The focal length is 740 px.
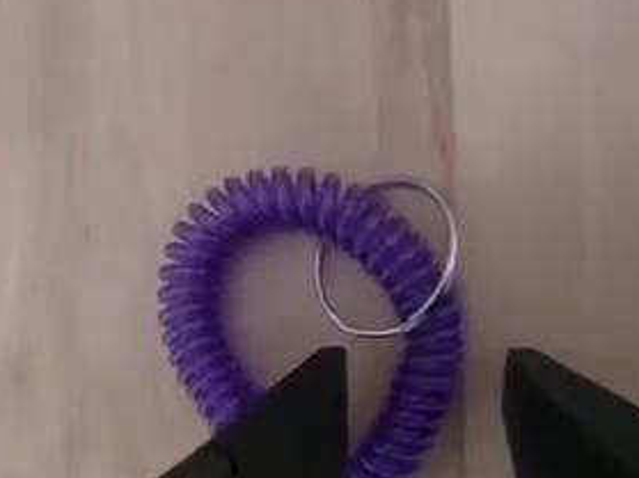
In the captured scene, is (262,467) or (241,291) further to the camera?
(241,291)

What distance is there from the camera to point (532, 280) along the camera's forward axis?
0.101m

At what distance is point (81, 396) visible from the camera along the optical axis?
124mm

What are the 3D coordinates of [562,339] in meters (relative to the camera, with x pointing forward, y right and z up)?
(0.100, 0.033, -0.014)

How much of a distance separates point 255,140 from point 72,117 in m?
0.033

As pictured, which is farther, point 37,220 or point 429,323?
point 37,220

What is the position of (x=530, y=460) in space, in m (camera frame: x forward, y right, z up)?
(0.092, 0.027, -0.028)

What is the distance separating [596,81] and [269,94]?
0.155ft

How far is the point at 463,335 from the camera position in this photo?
0.104 metres

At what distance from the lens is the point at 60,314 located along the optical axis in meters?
0.125

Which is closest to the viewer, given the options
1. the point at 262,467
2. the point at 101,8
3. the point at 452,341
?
the point at 262,467

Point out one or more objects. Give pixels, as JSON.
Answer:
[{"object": "thin metal ring", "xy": [388, 261]}]

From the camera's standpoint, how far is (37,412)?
126 millimetres

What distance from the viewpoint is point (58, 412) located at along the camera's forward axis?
125 mm

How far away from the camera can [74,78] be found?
124mm

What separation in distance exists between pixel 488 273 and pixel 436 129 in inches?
0.86

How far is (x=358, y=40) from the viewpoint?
0.109 meters
